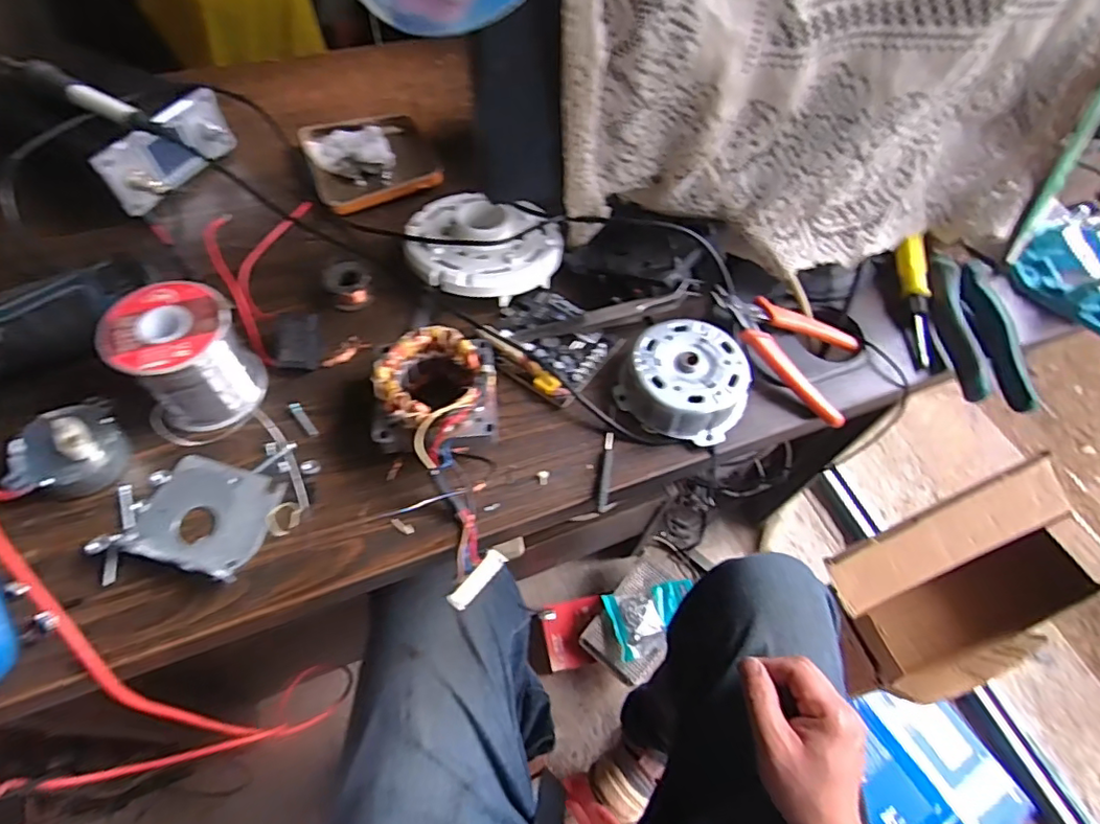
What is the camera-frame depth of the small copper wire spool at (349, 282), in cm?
42.7
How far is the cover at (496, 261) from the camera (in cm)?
44.3
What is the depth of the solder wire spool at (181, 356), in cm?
35.8
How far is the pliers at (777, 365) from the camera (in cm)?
43.0
